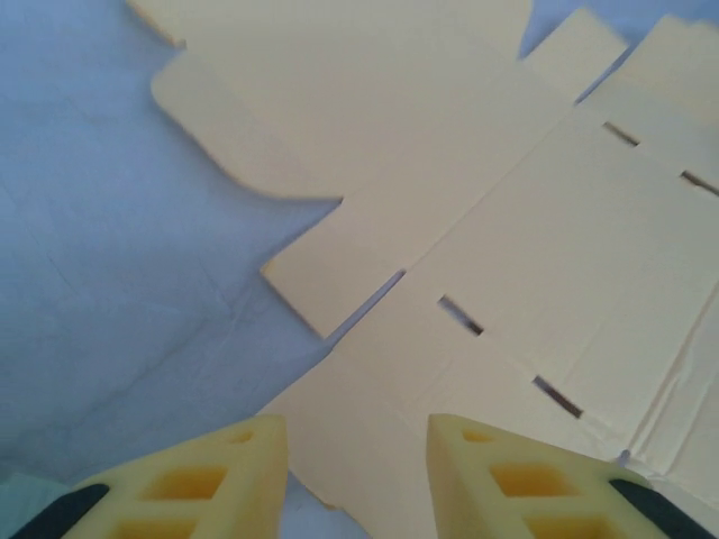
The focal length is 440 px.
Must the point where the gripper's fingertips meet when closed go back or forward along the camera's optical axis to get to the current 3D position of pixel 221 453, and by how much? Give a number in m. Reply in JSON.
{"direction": "back", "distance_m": 0.020}

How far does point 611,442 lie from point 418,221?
0.375ft

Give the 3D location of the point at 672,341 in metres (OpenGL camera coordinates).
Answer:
(0.140, -0.031, -0.191)

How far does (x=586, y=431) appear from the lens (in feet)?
0.55

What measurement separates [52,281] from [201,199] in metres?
0.06

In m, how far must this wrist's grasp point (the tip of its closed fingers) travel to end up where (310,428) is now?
0.06

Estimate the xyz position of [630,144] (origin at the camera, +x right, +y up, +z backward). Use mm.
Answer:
(147, 67, -231)

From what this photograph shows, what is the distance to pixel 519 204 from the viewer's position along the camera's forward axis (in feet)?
0.66

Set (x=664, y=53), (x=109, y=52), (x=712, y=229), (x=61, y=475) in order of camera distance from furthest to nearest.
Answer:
(x=664, y=53), (x=712, y=229), (x=109, y=52), (x=61, y=475)

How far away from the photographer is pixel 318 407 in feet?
0.49

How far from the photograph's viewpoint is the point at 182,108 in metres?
0.18

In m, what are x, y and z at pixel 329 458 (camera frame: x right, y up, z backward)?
(-0.008, -0.062, -0.145)

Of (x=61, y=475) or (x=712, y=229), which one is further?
(x=712, y=229)

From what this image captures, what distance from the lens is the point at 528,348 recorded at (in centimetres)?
17.5

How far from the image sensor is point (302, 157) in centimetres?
18.3

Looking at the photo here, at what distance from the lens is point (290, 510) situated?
0.14 meters

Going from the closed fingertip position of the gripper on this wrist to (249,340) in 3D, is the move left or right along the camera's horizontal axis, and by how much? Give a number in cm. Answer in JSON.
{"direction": "left", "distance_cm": 3.6}

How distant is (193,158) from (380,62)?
0.10 m

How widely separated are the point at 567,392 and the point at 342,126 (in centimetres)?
14.4

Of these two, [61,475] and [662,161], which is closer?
[61,475]

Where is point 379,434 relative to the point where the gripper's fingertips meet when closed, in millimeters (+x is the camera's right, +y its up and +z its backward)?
(8, -21, -58)

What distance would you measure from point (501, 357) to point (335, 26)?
0.17 m

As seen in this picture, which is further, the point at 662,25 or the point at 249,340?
the point at 662,25

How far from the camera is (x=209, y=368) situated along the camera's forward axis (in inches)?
5.76

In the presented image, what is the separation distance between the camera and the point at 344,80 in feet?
0.67

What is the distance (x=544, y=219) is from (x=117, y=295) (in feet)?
0.58

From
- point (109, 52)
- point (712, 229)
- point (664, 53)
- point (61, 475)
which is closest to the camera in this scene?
point (61, 475)
